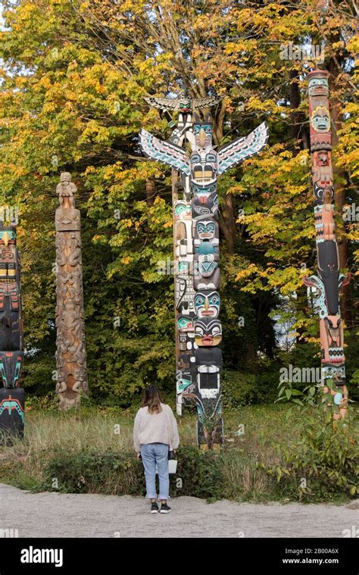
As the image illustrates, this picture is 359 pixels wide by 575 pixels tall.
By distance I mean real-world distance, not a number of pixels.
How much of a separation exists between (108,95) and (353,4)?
6.22 m

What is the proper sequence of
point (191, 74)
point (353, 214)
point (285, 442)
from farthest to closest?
point (191, 74) > point (353, 214) > point (285, 442)

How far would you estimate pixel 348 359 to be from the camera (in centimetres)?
1828

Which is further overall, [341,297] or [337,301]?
[341,297]

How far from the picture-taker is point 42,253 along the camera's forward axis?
844 inches

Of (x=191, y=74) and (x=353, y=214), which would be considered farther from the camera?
(x=191, y=74)

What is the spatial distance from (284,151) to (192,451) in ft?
31.3

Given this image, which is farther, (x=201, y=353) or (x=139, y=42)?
(x=139, y=42)

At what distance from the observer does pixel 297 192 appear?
16.1 metres

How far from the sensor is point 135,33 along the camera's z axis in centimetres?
1998

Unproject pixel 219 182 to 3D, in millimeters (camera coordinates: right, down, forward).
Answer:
(1002, -2635, 18734)

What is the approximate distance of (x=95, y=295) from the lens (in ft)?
70.2

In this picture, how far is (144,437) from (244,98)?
14149 mm

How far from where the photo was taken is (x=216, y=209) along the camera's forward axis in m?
11.0

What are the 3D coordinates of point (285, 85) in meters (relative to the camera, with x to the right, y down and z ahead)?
(3.03, -5.78, 21.31)

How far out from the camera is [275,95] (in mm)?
19062

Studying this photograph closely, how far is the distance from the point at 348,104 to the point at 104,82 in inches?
276

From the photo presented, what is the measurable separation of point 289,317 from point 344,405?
7059mm

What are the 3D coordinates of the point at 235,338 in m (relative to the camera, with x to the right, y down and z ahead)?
(1.57, 1.43, 20.91)

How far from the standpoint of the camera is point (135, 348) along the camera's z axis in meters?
19.7

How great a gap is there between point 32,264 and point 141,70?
6.06m

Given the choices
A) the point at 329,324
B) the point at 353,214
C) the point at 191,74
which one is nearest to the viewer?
the point at 329,324

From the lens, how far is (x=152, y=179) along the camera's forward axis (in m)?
20.7
